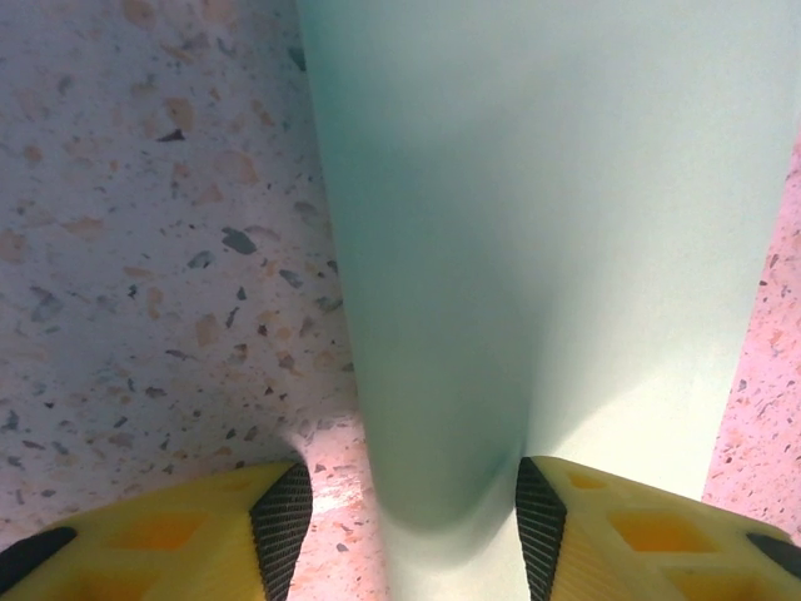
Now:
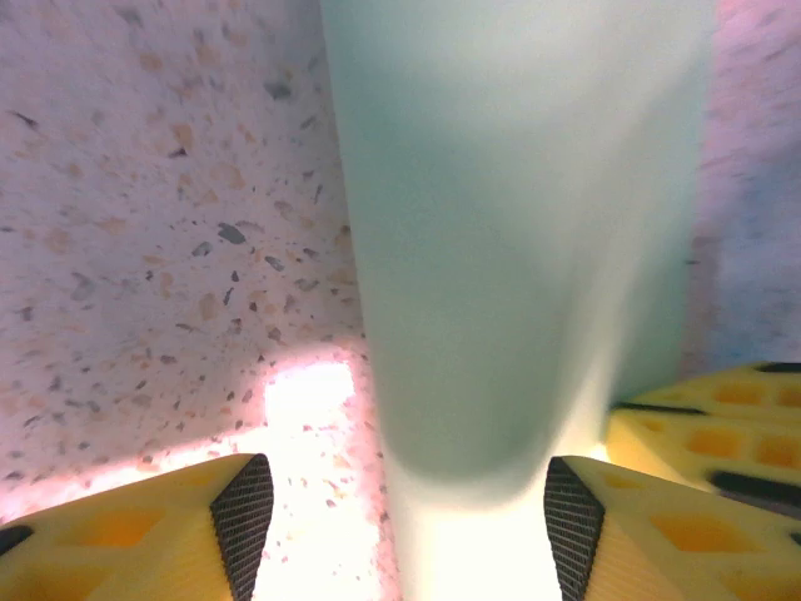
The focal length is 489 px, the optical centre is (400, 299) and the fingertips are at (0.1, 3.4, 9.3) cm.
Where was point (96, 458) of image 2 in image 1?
[64, 508]
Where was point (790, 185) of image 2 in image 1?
out of view
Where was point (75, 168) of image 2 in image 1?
[34, 151]
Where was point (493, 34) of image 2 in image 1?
out of view
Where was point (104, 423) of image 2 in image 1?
[74, 467]
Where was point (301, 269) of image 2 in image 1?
[323, 286]
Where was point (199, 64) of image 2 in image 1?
[204, 18]
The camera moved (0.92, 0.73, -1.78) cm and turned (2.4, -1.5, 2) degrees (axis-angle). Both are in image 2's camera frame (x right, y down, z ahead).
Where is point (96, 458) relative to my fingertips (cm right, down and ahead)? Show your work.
Same point in image 1: (64, 508)
Lens distortion: small
Without the rotation = (64, 508) rotated by (-2.4, 1.5, -2) degrees = (84, 540)
Disparity in y = 540 − 458 = 82 px
Pixels from centre = 540 − 299 = 241 px
Depth = (focal length × move down − pixels from centre × move ahead) ÷ disparity = (489 × 0.73 − 241 × (-1.78)) ÷ 82 = (356.97 − (-428.98)) ÷ 82 = 785.95 ÷ 82 = 9.6 cm
Right of the camera = (x − centre x) × depth ÷ focal length = (96 − 400) × 9.6 ÷ 489 = -6.0 cm
Down from the camera = (y − centre y) × depth ÷ focal length = (458 − 299) × 9.6 ÷ 489 = 3.1 cm
From the fingertips = (right, down, depth) − fingertips = (-6.0, 3.1, 9.6) − (0.1, 3.4, 9.3) = (-6.1, -0.3, 0.3) cm
Is that point where the fingertips would close? no
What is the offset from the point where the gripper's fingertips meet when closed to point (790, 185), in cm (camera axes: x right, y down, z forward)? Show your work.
Same point in image 1: out of view, so can't triangulate
Estimated depth ≈ 12.3 cm
Right of the camera ≈ 10.0 cm
Down from the camera ≈ -2.9 cm
From the fingertips = (right, down, depth) − fingertips = (10.0, -2.9, 12.3) − (0.1, 3.4, 9.3) = (9.9, -6.3, 3.0) cm
Is that point where the fingertips would close? no
